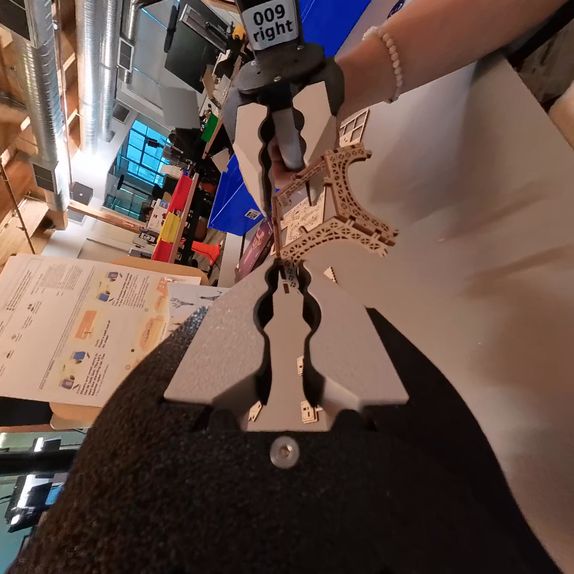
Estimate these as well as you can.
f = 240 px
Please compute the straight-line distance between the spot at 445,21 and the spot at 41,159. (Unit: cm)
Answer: 595.8 centimeters
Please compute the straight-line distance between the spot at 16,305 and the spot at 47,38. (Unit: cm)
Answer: 426.8 centimeters
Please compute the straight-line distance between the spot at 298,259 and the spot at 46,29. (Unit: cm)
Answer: 469.8 centimeters
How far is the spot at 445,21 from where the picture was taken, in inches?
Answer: 8.2 inches
